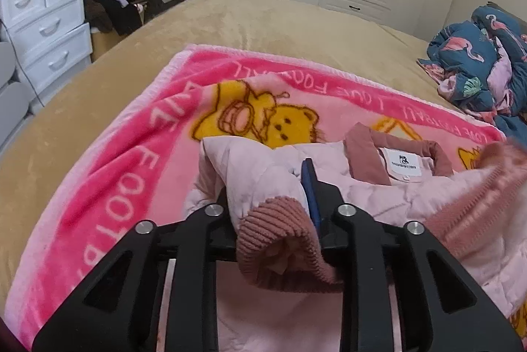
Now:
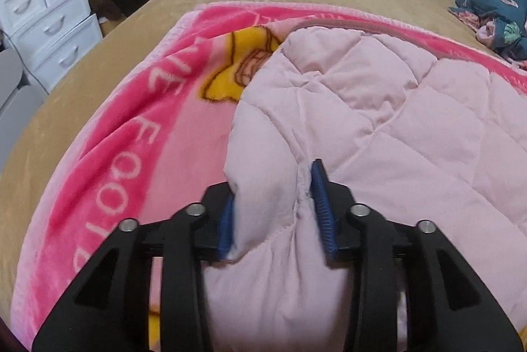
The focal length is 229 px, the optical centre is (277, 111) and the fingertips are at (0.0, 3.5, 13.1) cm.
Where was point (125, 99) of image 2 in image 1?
[130, 130]
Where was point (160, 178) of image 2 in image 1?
[160, 195]
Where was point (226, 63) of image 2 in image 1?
[212, 109]
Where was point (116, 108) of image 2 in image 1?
[123, 137]
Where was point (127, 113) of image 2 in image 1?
[131, 142]
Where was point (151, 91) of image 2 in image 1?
[151, 126]
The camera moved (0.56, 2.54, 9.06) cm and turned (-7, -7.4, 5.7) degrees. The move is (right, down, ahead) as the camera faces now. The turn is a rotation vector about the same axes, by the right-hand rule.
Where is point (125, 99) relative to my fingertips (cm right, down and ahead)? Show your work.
Match in image 1: (130, 130)
Lens distortion: large, but it mostly cancels out here
With the camera's turn undone = (130, 130) rotated by (7, 7.4, -5.7) degrees = (170, 114)
Parallax in x = 170 − 125 = 45 px
Pixels from centre = 170 − 277 = -107 px
Depth = (focal length × move right − pixels from centre × move ahead) / parallax = (229 × 0.56 − (-107) × 9.06) / 45 = (128.24 − (-969.42)) / 45 = 1097.66 / 45 = 24.4 cm
Right of the camera ≈ -19.2 cm
Down from the camera ≈ -1.6 cm
Offset = (right, down, depth) − fingertips = (-19.2, -1.6, 24.4) − (0.0, 3.5, 13.1) = (-19.2, -5.1, 11.3) cm
Between the fingers? no
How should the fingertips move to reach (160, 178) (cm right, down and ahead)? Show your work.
Match in image 1: (160, 195)
Lens distortion: too large to triangulate
Estimated depth ≈ 19.7 cm
Right of the camera ≈ -11.5 cm
Down from the camera ≈ 6.5 cm
Offset = (right, down, depth) − fingertips = (-11.5, 6.5, 19.7) − (0.0, 3.5, 13.1) = (-11.5, 3.0, 6.6) cm
Between the fingers? no
